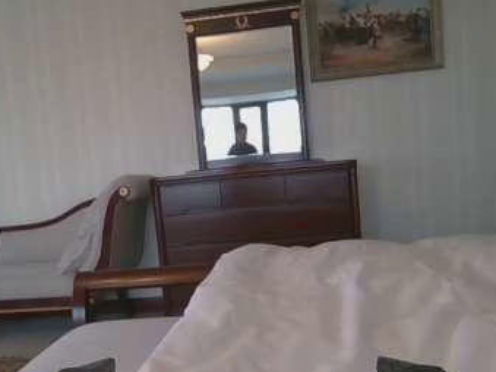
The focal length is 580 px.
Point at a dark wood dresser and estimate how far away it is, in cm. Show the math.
Pixel: (215, 211)
Edge pixels: (156, 223), (357, 199)
Span in pixels = sqrt((357 - 156)^2 + (223 - 199)^2) = 202 px
True span ≈ 114.2 cm
Depth = focal length * true span / span in pixels = 580 * 114.2 / 202 = 327.9 cm
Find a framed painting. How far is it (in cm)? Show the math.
Pixel: (375, 24)
Edge pixels: (307, 30), (439, 16)
Span in pixels = sqrt((439 - 307)^2 + (30 - 16)^2) = 133 px
True span ≈ 80.0 cm
Depth = focal length * true span / span in pixels = 580 * 80.0 / 133 = 348.9 cm
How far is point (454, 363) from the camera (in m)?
0.665
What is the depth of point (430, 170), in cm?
359.5
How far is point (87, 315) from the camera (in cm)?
183.8
